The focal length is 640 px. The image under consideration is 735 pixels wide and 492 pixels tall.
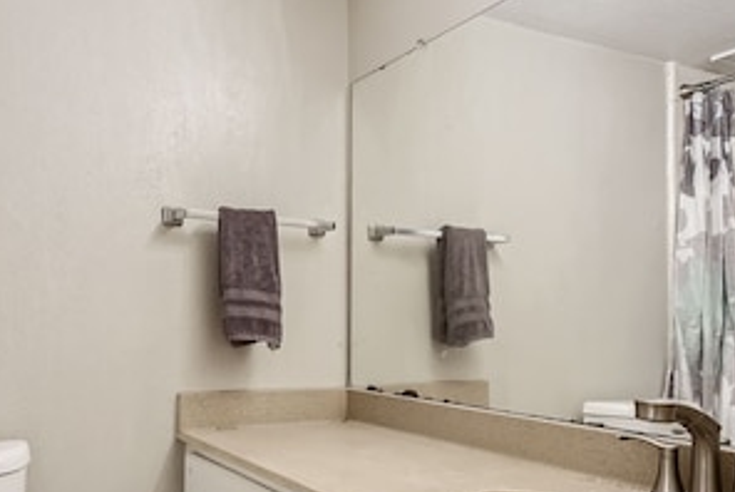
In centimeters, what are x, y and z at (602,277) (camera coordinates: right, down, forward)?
(46, 8, 150)

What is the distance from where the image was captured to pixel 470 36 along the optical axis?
5.75 ft

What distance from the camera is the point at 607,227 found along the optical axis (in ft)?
4.94

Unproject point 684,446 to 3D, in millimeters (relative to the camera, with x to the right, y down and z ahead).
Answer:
(499, 340, 1207)

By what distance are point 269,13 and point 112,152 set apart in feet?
2.10

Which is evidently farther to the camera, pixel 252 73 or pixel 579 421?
pixel 252 73

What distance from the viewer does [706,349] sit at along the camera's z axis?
1305 millimetres

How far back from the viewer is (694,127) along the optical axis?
137 cm

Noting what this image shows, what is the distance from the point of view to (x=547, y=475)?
1.36 m

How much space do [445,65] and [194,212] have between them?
2.45ft

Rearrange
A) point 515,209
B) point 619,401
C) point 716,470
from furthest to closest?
1. point 515,209
2. point 619,401
3. point 716,470

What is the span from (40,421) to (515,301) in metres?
1.16

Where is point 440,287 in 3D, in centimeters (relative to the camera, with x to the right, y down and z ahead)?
(17, 12, 179)

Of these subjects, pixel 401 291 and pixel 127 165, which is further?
pixel 401 291

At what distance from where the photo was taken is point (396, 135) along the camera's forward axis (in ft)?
6.29

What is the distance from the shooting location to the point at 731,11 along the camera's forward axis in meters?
1.34

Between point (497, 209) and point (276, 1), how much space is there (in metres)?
0.87

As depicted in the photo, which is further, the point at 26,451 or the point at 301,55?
the point at 301,55

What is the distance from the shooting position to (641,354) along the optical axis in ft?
4.57

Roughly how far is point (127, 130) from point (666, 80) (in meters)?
1.15

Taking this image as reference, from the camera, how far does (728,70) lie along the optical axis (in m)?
1.33

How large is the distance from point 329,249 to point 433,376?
1.56ft

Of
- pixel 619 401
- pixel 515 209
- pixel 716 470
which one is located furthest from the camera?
pixel 515 209
